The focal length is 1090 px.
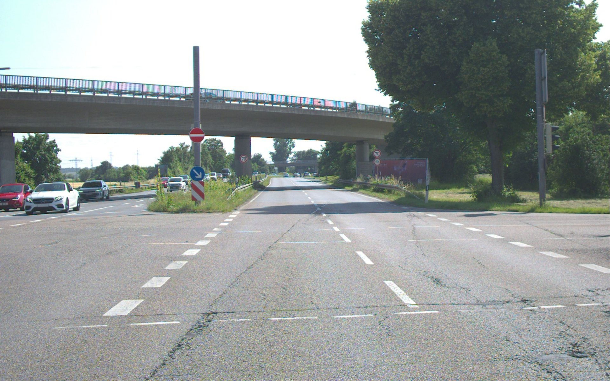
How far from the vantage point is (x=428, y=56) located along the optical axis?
52491 mm

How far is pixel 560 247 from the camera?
21.8 meters

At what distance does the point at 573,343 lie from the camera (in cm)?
984

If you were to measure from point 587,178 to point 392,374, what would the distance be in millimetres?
57508

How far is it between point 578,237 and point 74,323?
1623cm

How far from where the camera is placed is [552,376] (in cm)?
823

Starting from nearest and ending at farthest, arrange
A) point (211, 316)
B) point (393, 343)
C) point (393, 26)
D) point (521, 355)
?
point (521, 355)
point (393, 343)
point (211, 316)
point (393, 26)

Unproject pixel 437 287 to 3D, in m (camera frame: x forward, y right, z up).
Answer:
(14.54, 1.80, -1.34)

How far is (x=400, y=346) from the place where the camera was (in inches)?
379

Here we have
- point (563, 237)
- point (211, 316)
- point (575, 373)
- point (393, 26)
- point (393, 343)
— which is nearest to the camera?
point (575, 373)

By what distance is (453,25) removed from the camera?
54721 mm

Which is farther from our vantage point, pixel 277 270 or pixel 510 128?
pixel 510 128

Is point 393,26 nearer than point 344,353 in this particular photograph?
No

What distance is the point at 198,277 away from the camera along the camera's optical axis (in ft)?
52.5

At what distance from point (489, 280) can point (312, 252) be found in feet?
19.8

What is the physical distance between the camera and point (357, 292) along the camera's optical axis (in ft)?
45.4

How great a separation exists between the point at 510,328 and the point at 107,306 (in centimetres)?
457

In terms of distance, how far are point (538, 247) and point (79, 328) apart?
1336 centimetres

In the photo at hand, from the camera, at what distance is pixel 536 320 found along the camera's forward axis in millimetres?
11290

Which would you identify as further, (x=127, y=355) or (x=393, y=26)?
(x=393, y=26)

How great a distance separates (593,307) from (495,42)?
1568 inches

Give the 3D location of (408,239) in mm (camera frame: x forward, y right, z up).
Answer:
(24922, 2415, -1203)

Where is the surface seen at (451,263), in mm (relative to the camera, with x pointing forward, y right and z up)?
(18433, 2518, -1292)
